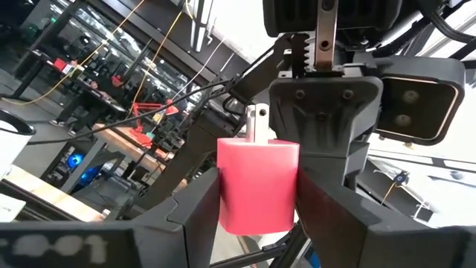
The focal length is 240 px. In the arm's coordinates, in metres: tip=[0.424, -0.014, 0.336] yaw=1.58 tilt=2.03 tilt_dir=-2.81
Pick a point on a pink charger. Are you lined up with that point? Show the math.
Pink charger: pixel (256, 161)
Going straight down, the gripper lands at: (261, 178)
Offset right in the picture ≈ -0.006 m
Offset up in the picture ≈ -0.013 m (measured parallel to the ground, though from here the point appears above the landing spot)
Picture right, in the arm's axes = (cos(yaw), sin(yaw)) = (cos(1.58), sin(1.58)) = (-0.009, 1.000)
Picture up, in the arm's axes = (-sin(yaw), cos(yaw)) = (-1.000, -0.009)
Move = offset right * picture right + offset up * picture up = -0.006 * (-0.009, 1.000) + (-0.013) * (-1.000, -0.009) = (0.013, -0.006) m
New position = tip + move = (0.424, -0.014) + (0.013, -0.006) = (0.437, -0.020) m
Length of the move = sqrt(0.013^2 + (-0.006)^2) = 0.014 m
Lined up (within 0.02 m)? 0.014 < 0.02, so yes
